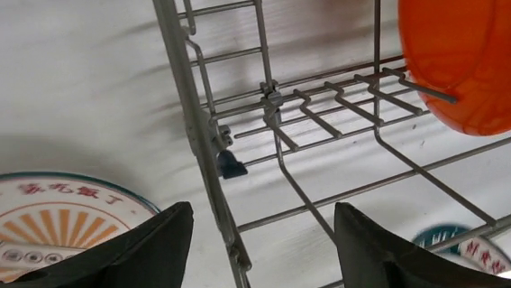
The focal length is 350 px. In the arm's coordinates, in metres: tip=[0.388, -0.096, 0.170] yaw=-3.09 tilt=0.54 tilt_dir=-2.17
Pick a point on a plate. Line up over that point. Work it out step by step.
Plate: at (479, 10)
Spot straight below the gripper: (240, 174)
Gap right in the picture ≈ 0.121 m
Gap up in the picture ≈ 0.074 m
Picture right, in the arm's axes = (cos(yaw), sin(yaw)) = (cos(-3.09), sin(-3.09)) = (-0.999, -0.052)
Picture up, in the arm's axes = (-sin(yaw), cos(yaw)) = (0.052, -0.999)
Move = gap right · picture right + gap up · picture up = 0.121 · (-0.999, -0.052) + 0.074 · (0.052, -0.999) = (-0.117, -0.080) m
Target = tip + move = (0.388, -0.096) + (-0.117, -0.080) = (0.271, -0.176) m
Length of the move = √((-0.117)² + (-0.080)²) = 0.142 m
Lined up already (within 0.02 m)? 0.142 ≥ 0.02, so no
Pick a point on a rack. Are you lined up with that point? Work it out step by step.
Rack: at (269, 100)
Spot straight below the gripper: (240, 174)
Gap right in the picture ≈ 0.048 m
Gap up in the picture ≈ 0.009 m
Picture right, in the arm's axes = (cos(yaw), sin(yaw)) = (cos(-3.09), sin(-3.09)) = (-0.999, -0.052)
Picture up, in the arm's axes = (-sin(yaw), cos(yaw)) = (0.052, -0.999)
Move = gap right · picture right + gap up · picture up = 0.048 · (-0.999, -0.052) + 0.009 · (0.052, -0.999) = (-0.047, -0.011) m
Target = tip + move = (0.388, -0.096) + (-0.047, -0.011) = (0.341, -0.107) m
Length of the move = √((-0.047)² + (-0.011)²) = 0.048 m
Lined up (within 0.02 m)? 0.048 ≥ 0.02, so no
